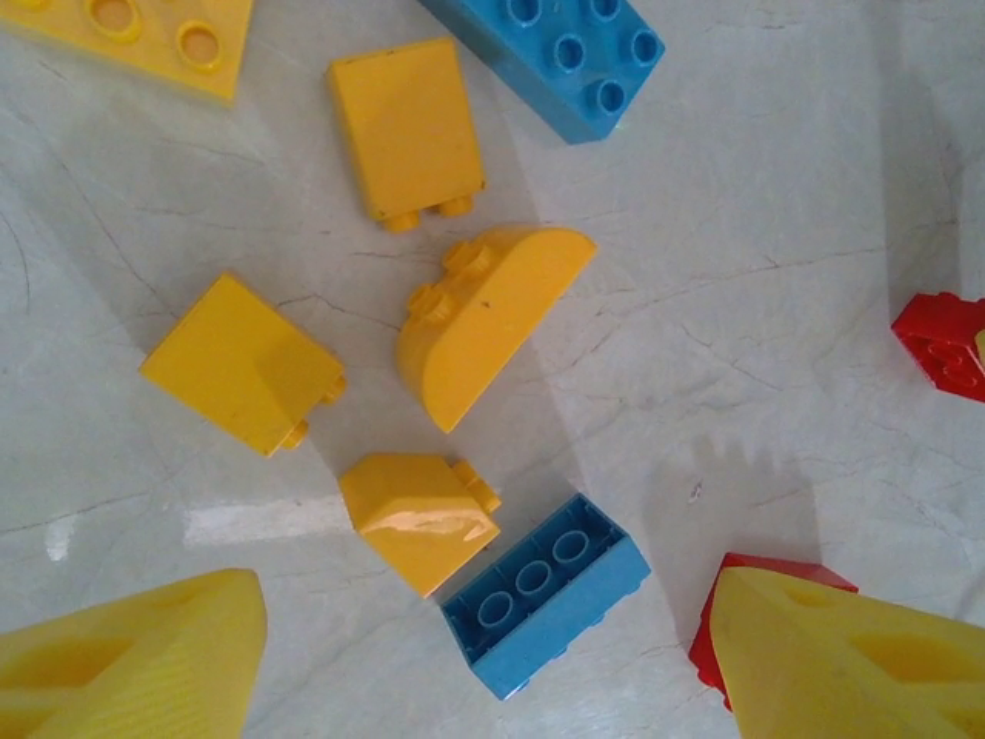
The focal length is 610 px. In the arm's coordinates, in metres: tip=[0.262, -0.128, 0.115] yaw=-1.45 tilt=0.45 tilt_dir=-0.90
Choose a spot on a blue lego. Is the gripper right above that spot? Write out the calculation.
Blue lego: at (514, 619)
Going straight down, the gripper lands at: (361, 422)
Gap right in the picture ≈ 0.041 m
Gap up in the picture ≈ -0.065 m
Picture right, in the arm's axes = (cos(yaw), sin(yaw)) = (cos(-1.45), sin(-1.45)) = (0.121, -0.993)
Picture up, in the arm's axes = (-sin(yaw), cos(yaw)) = (0.993, 0.121)
Move = gap right × picture right + gap up × picture up = 0.041 × (0.121, -0.993) + (-0.065) × (0.993, 0.121) = (-0.060, -0.049) m
New position = tip + move = (0.262, -0.128) + (-0.060, -0.049) = (0.202, -0.177) m
Length of the move = √((-0.060)² + (-0.049)²) = 0.077 m
Lined up (within 0.02 m)? 0.077 ≥ 0.02, so no
